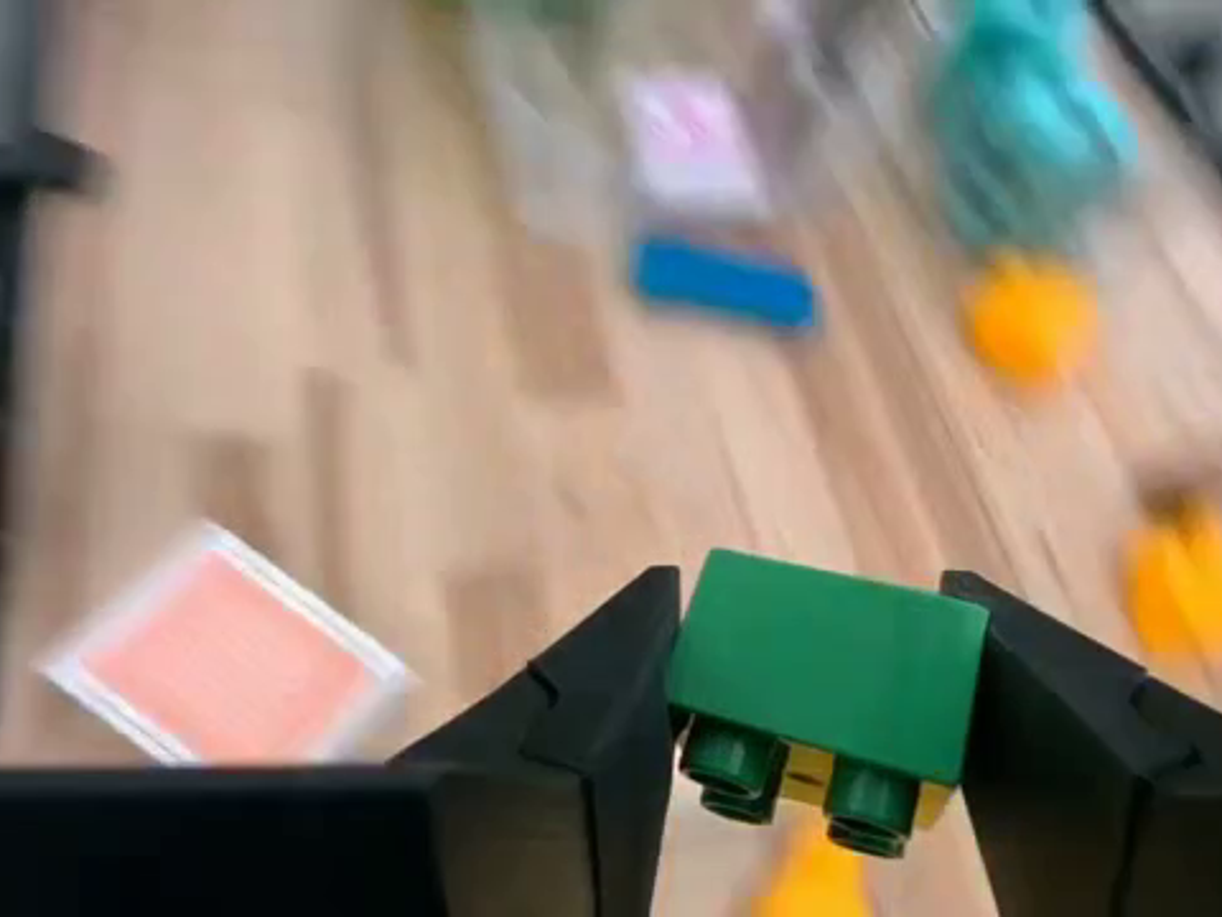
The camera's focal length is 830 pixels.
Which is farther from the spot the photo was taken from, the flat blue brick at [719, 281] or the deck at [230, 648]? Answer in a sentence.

When the flat blue brick at [719, 281] and the deck at [230, 648] are compared by camera distance, the farther is the flat blue brick.

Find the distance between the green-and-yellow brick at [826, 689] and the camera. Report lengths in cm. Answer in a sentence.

From the viewpoint of this photo, the green-and-yellow brick at [826, 689] is 8.8 centimeters away.

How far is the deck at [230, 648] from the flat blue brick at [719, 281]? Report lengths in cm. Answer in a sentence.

Between the deck at [230, 648] and the flat blue brick at [719, 281], the distance is 27.1 centimeters.

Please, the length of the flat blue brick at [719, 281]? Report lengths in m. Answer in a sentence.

Measured end to end, the flat blue brick at [719, 281] is approximately 0.098 meters.

